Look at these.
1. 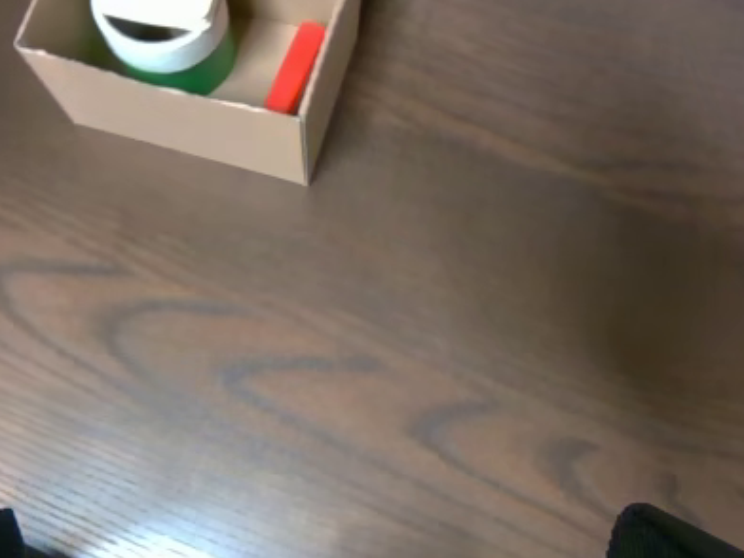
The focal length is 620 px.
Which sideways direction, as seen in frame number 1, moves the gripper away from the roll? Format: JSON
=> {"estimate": "right"}
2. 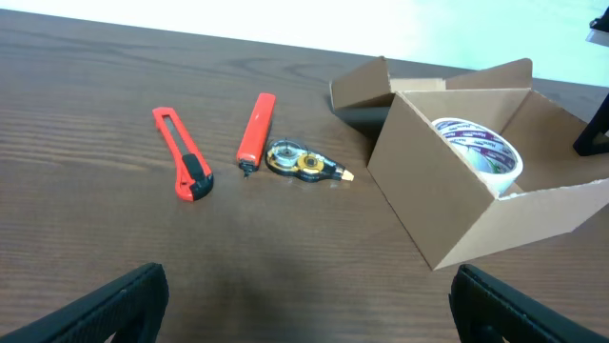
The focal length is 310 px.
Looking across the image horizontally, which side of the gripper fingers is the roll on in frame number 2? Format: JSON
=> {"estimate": "right"}
